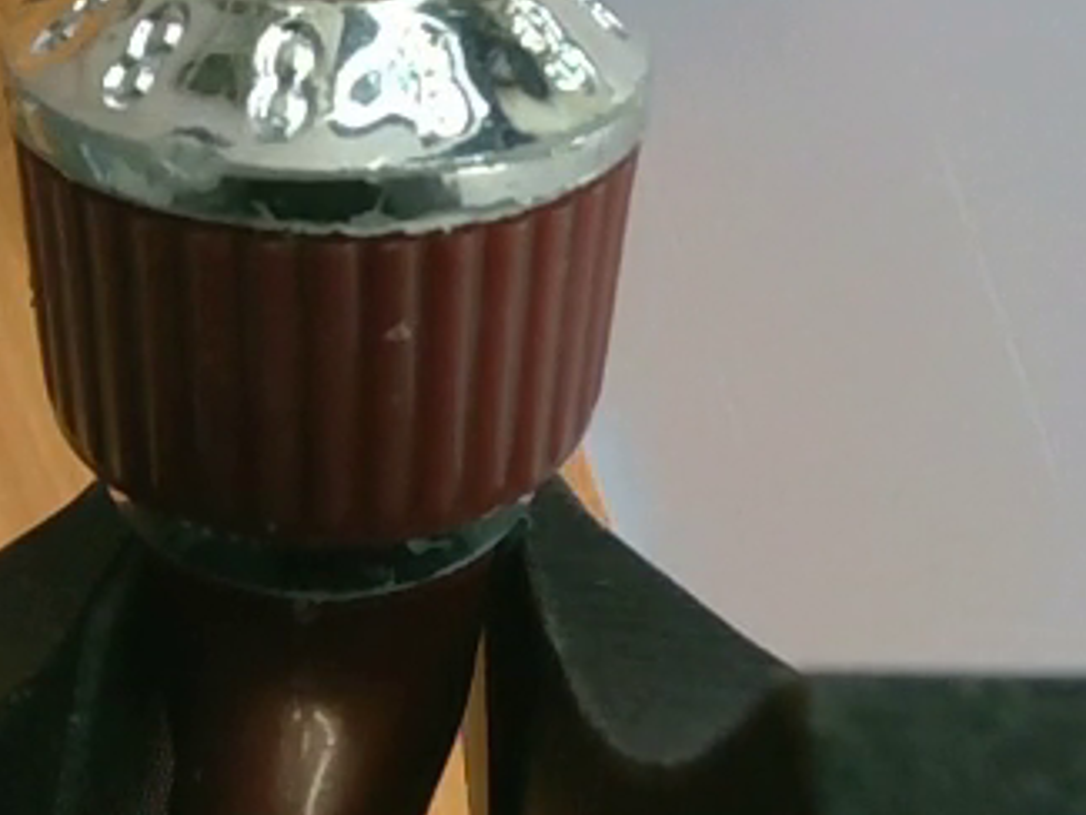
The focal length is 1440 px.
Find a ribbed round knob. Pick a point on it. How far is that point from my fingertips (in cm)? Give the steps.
Where the fingertips would meet: pixel (347, 431), depth ≈ 14.9 cm
Ribbed round knob: pixel (325, 81), depth ≈ 7.3 cm
Forward = object depth − fingertip depth = 7.3 − 14.9 = -7.6 cm
Right of the fingertips ≈ 0.2 cm
Down from the fingertips ≈ -2.8 cm
Distance = √(forward² + right² + down²) = √((-7.6)² + 0.2² + (-2.8)²) = 8.1 cm
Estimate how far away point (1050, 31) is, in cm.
68.2
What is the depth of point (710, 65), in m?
0.765
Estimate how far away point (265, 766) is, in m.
0.098
